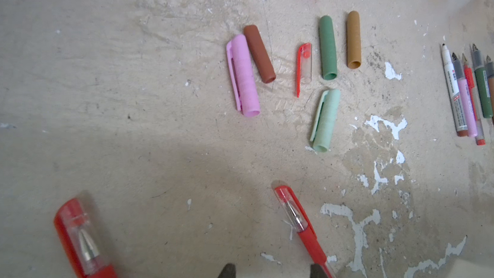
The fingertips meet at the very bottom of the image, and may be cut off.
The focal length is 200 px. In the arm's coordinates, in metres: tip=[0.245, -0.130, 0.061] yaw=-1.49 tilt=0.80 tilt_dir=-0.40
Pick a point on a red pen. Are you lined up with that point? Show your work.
Red pen: pixel (91, 266)
Spot straight below the gripper: (242, 255)
Offset right in the image ≈ -0.079 m
Offset up in the image ≈ 0.004 m
Image right, in the arm's axes = (cos(yaw), sin(yaw)) = (cos(-1.49), sin(-1.49)) = (0.081, -0.997)
Image up, in the arm's axes = (-sin(yaw), cos(yaw)) = (0.997, 0.081)
Move = offset right × image right + offset up × image up = -0.079 × (0.081, -0.997) + 0.004 × (0.997, 0.081) = (-0.002, 0.079) m
Target = tip + move = (0.245, -0.130) + (-0.002, 0.079) = (0.243, -0.051) m
Length of the move = √((-0.002)² + 0.079²) = 0.079 m
Lined up (within 0.02 m)? 0.079 ≥ 0.02, so no
